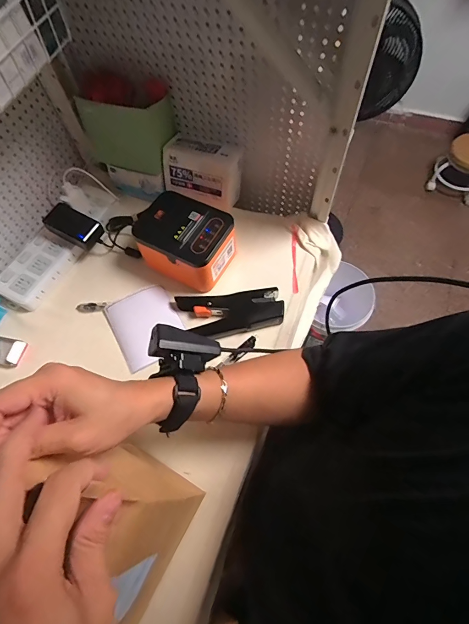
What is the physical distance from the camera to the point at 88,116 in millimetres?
567

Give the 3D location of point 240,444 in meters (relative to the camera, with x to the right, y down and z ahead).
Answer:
(0.009, 0.189, 0.477)

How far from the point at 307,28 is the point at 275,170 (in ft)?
0.736

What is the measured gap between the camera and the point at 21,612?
0.144 m

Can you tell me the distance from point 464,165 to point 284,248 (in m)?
2.037

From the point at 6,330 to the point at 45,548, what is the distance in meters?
0.491

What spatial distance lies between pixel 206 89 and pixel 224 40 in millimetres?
84

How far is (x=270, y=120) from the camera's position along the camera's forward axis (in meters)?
0.546

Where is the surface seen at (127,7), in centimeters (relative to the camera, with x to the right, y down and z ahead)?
(-15.1, -43.1, 47.9)

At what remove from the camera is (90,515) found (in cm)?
20.5

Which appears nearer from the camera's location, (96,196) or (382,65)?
(96,196)

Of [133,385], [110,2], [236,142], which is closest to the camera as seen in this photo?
[133,385]

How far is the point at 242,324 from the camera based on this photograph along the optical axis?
0.527 metres

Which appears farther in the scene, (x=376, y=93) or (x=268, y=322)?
(x=376, y=93)

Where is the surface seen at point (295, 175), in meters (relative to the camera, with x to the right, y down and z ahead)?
(0.111, -0.251, 0.618)

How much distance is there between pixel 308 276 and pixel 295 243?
2.61 inches

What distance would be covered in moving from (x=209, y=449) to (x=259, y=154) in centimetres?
50.5

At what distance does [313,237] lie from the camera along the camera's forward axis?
23.82 inches

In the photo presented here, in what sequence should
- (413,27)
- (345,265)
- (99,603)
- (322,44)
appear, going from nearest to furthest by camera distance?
(99,603) → (322,44) → (413,27) → (345,265)

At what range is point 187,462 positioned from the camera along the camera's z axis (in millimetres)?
460

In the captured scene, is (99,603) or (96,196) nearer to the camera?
(99,603)

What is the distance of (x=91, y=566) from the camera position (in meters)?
0.189

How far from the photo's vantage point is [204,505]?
43.8 centimetres
